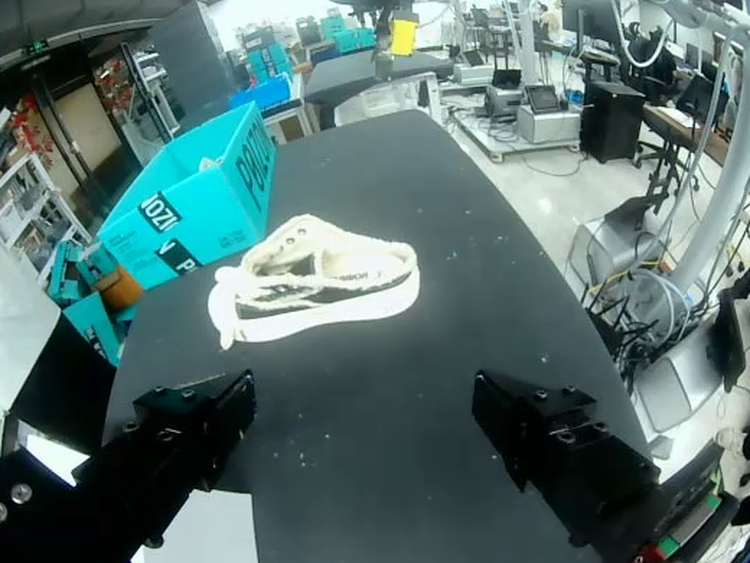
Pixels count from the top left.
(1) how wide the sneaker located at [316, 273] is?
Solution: 12.0 centimetres
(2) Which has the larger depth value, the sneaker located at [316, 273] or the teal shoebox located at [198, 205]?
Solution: Farther: the teal shoebox
